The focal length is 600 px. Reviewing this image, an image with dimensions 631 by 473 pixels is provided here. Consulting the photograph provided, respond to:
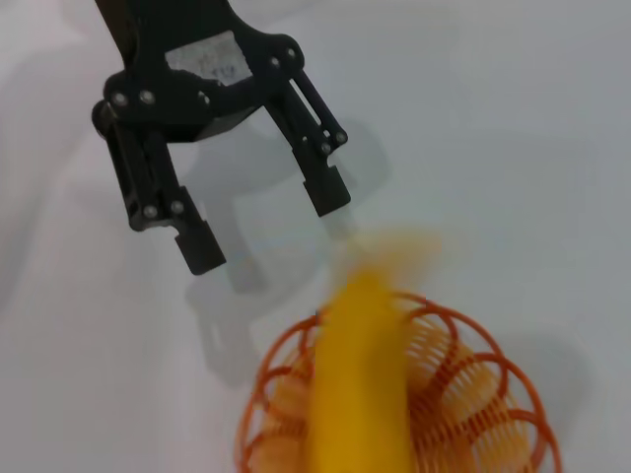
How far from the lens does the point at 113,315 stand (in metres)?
0.29

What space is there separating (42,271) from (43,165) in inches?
2.59

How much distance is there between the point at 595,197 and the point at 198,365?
24.2 centimetres

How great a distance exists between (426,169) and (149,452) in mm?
210

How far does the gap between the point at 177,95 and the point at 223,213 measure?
11.4 centimetres

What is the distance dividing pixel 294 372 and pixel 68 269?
13.2 centimetres

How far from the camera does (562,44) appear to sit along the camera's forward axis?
0.41 m

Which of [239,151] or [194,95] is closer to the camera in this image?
[194,95]

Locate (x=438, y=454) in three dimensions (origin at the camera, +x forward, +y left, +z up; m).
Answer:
(0.262, -0.051, -0.095)

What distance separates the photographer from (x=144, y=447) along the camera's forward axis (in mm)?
266

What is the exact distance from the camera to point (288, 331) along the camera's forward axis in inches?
11.11

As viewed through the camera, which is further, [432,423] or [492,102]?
[492,102]

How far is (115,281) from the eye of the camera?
302mm

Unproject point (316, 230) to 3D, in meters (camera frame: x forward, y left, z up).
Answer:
(0.325, 0.003, 0.004)

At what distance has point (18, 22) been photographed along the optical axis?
0.38m

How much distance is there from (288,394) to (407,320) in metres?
0.06

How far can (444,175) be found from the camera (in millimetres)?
350

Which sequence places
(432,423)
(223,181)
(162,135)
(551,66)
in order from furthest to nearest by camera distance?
(551,66) → (223,181) → (432,423) → (162,135)

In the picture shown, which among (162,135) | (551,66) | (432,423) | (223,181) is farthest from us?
(551,66)

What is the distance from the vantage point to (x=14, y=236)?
1.017 feet

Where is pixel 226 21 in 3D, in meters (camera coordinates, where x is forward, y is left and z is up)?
(0.232, 0.037, 0.084)

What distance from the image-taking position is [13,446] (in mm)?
262
